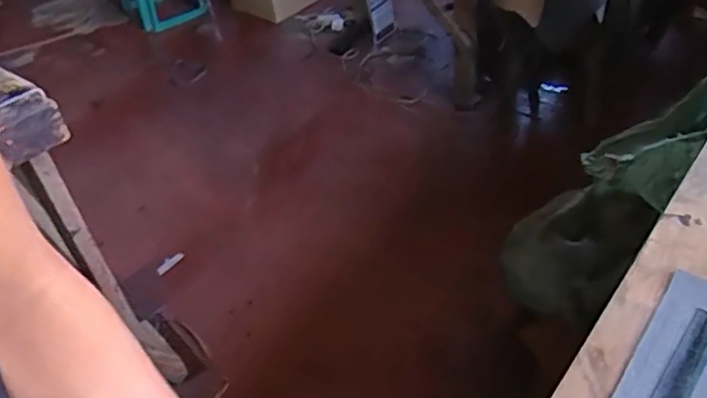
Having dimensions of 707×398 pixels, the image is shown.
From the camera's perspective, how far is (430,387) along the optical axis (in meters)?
1.394

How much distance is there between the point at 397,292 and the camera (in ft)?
5.315

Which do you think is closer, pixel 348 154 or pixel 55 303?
pixel 55 303

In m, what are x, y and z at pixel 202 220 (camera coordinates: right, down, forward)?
(-0.467, 0.067, 1.980)

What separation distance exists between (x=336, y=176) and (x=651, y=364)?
1.629m

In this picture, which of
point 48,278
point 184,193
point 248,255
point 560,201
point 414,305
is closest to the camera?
point 48,278

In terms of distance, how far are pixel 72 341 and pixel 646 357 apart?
505 millimetres

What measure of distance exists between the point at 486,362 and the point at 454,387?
0.307 ft

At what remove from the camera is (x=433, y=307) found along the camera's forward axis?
153.7 cm

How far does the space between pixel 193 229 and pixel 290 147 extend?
0.529m

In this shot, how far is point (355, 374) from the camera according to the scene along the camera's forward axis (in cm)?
148.4

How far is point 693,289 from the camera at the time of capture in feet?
2.044

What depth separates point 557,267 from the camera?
1.288 m

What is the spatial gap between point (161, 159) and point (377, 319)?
1.034m

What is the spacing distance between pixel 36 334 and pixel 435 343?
1215mm

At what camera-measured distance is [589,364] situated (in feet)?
1.912

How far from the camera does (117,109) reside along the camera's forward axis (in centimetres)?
233.3

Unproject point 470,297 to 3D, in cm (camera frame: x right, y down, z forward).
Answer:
(28.9, 24.2, 147.6)

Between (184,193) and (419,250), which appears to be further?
(184,193)

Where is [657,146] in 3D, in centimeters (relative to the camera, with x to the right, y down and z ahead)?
(45.6, -7.9, 87.2)

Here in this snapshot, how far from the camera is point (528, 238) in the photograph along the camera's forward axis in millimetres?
1378

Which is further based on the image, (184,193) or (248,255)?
(184,193)

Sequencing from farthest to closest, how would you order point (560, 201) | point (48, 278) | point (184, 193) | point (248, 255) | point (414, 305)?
1. point (184, 193)
2. point (248, 255)
3. point (414, 305)
4. point (560, 201)
5. point (48, 278)
